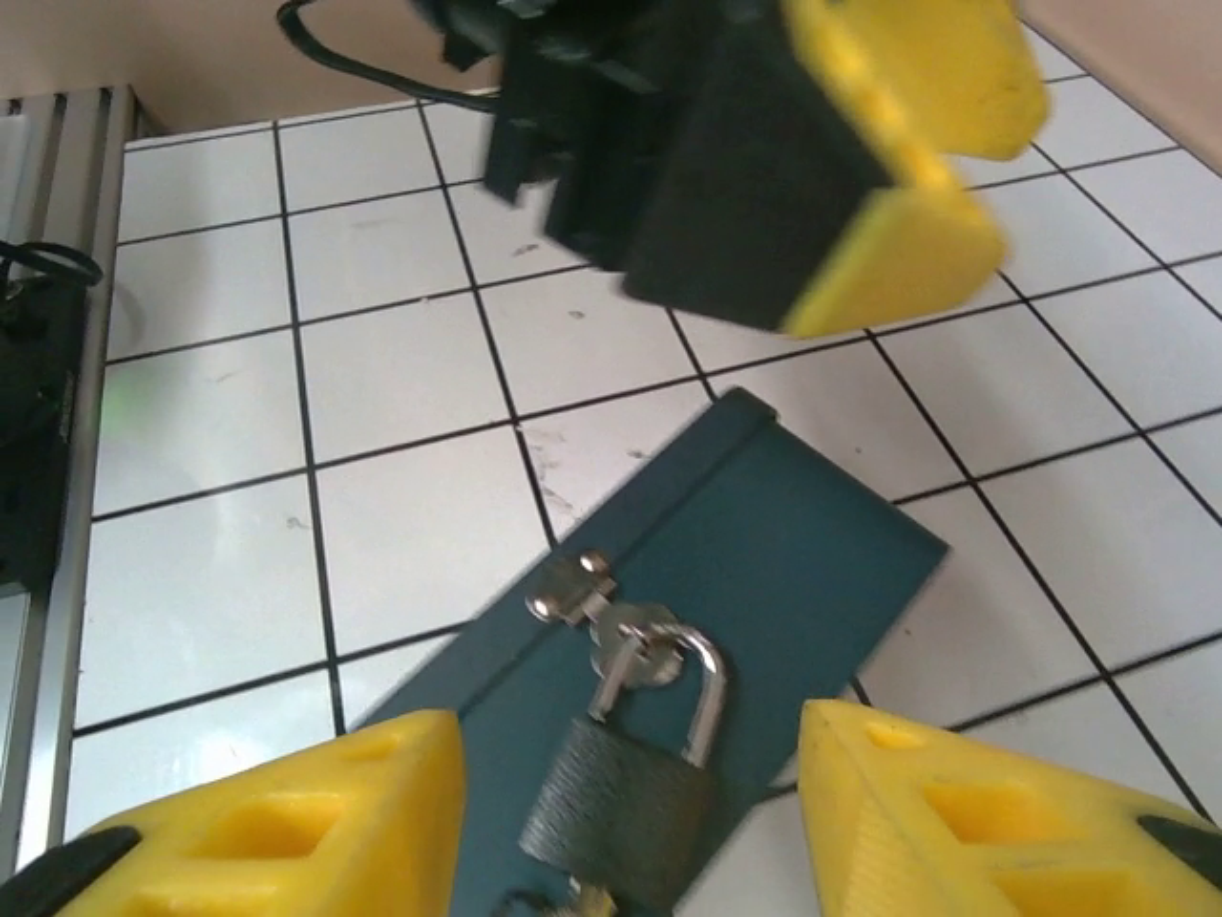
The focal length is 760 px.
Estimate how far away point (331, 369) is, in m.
0.397
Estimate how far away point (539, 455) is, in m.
0.366
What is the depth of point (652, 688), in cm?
17.2
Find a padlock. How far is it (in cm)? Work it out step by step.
Pixel: (621, 807)
Opposite edges: (572, 726), (714, 790)
Size in pixels = √((714 - 572)² + (790 - 726)²) = 156 px
Real size ≈ 3.2 cm
Depth = focal length · real size / size in pixels = 760 · 3.2 / 156 = 15.6 cm
